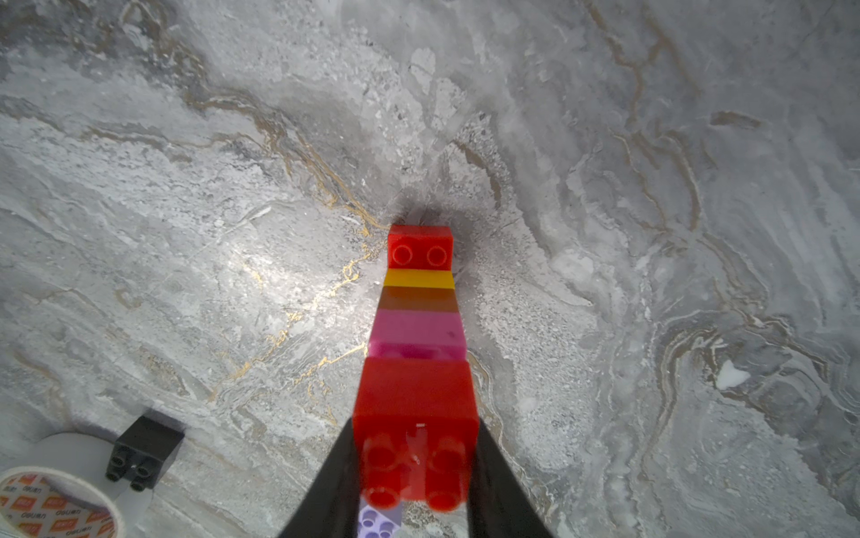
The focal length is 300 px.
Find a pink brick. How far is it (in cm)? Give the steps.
Position in the image: (410, 333)
Edge pixels: (371, 333), (464, 336)
Apparent size = sqrt((464 - 371)**2 + (336 - 333)**2) = 93 px
Actual size ~ 3.2 cm
Depth = focal length * actual size / apparent size = 300 * 3.2 / 93 = 10.3 cm
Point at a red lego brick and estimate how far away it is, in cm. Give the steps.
Position in the image: (419, 245)
Edge pixels: (388, 246), (452, 248)
Apparent size = sqrt((452 - 388)**2 + (248 - 246)**2) = 64 px
Actual size ~ 3.0 cm
Depth = focal length * actual size / apparent size = 300 * 3.0 / 64 = 14.1 cm
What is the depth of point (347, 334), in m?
0.18
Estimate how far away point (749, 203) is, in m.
0.16
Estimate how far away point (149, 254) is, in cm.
16.8
